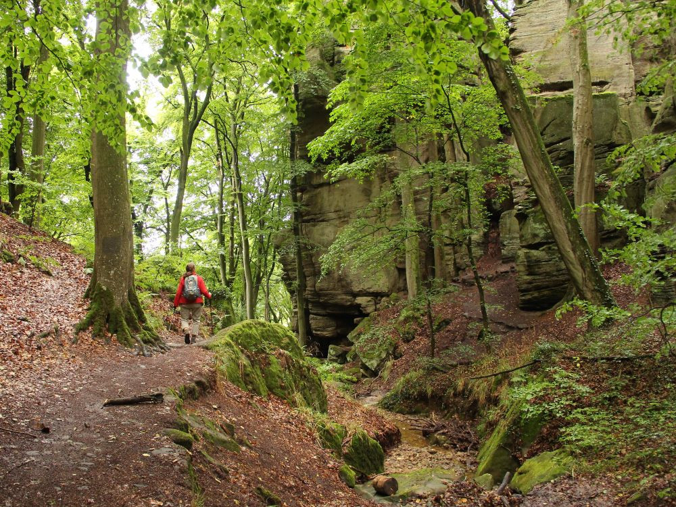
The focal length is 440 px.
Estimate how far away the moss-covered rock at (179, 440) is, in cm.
457.4
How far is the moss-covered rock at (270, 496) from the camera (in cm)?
468.0
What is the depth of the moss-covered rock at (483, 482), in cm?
685.5
